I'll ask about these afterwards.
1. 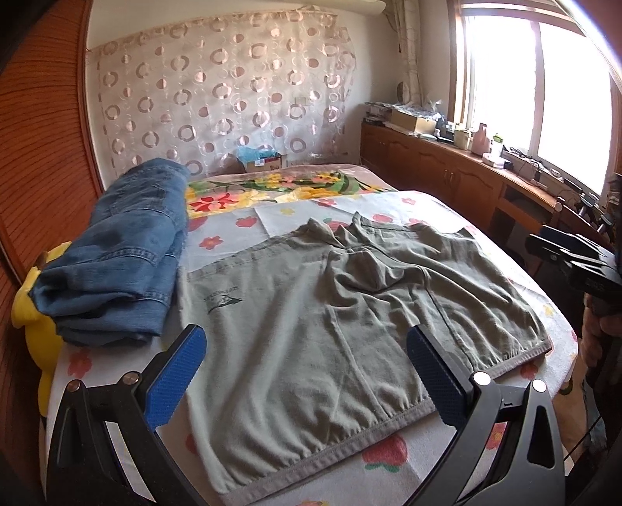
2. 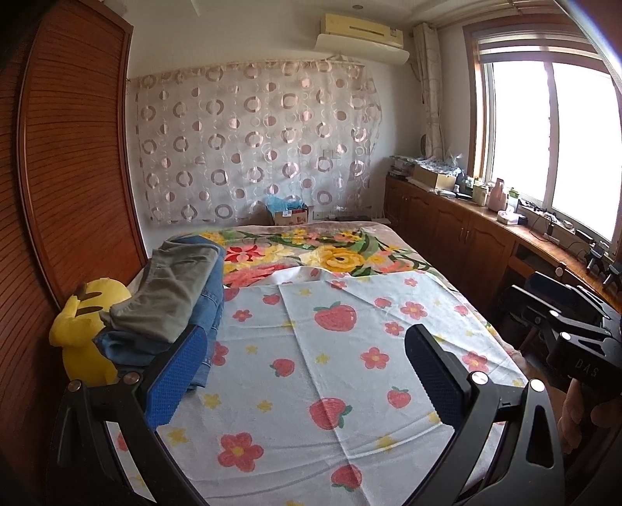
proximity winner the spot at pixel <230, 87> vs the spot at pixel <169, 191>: spot at pixel <230, 87>
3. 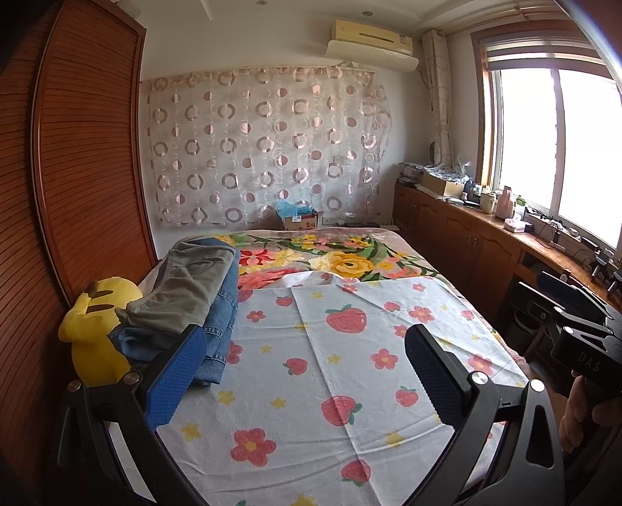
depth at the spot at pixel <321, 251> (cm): 129.8
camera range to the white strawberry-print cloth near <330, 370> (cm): 33.0
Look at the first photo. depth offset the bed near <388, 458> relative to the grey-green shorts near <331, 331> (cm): -8.5
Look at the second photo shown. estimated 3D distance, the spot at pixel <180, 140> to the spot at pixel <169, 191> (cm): 45.1
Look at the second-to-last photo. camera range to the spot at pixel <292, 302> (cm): 45.6
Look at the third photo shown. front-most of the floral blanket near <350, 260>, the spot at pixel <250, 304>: spot at pixel <250, 304>
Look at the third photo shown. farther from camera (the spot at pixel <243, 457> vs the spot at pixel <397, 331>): spot at pixel <397, 331>
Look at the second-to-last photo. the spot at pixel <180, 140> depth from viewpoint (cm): 162.8
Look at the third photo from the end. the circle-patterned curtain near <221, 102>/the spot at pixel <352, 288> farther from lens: circle-patterned curtain near <221, 102>
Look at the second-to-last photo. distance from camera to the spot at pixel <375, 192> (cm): 225.4
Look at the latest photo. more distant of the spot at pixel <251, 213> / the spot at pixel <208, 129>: spot at pixel <251, 213>
